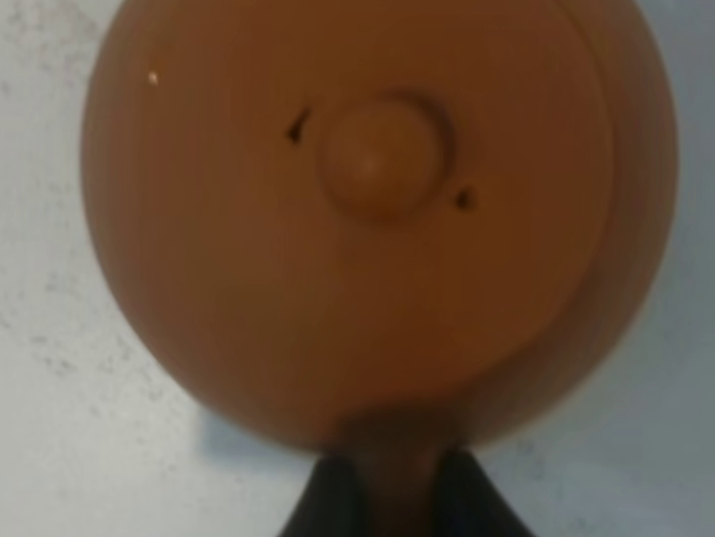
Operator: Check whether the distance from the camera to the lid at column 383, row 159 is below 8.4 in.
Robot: yes
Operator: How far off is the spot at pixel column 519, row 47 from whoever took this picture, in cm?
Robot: approximately 12.6 cm
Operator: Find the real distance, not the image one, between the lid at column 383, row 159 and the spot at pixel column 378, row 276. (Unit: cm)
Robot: approximately 1.7 cm
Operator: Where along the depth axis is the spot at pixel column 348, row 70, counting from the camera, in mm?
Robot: approximately 122 mm
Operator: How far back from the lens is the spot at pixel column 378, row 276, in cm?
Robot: approximately 12.3 cm
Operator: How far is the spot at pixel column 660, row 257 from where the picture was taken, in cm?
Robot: approximately 15.8 cm
